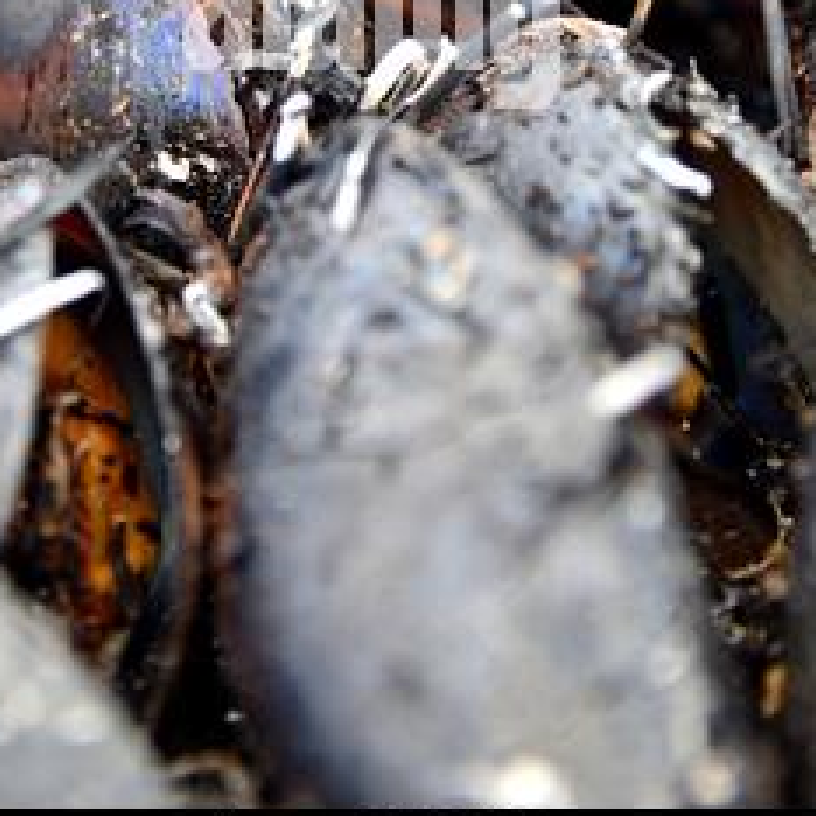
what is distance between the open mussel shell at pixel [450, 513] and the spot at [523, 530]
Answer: Estimated: 5 millimetres.
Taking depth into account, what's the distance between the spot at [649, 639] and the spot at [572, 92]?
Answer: Roughly 45 millimetres.
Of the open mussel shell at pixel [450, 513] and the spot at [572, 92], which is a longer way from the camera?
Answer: It would be the spot at [572, 92].
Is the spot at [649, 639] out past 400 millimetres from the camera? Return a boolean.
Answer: false
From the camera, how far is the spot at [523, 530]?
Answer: Roughly 184 millimetres.
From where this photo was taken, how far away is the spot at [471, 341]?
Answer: Approximately 190 millimetres.
